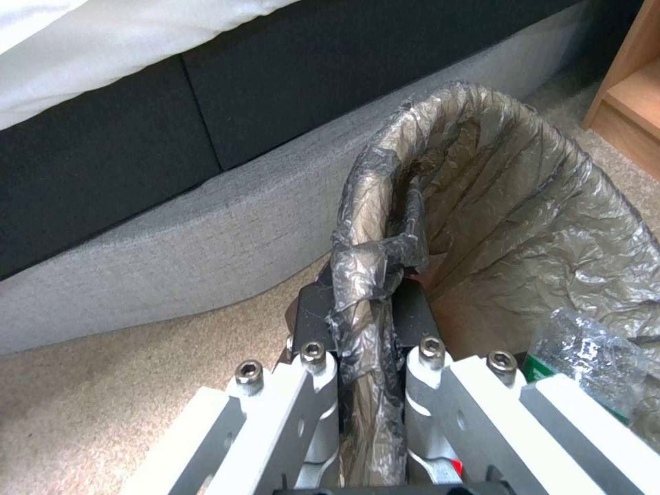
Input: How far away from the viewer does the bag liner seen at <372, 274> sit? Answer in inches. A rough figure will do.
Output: 4in.
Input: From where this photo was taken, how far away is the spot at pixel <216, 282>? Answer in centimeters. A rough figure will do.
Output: 47cm.
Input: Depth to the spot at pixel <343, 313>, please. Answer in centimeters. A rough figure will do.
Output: 11cm.
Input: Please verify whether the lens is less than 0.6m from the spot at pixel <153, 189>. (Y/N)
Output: Y.
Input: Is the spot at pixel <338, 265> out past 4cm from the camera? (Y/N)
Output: Y.
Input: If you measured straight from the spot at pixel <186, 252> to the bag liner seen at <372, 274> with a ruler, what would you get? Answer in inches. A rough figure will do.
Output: 14in.
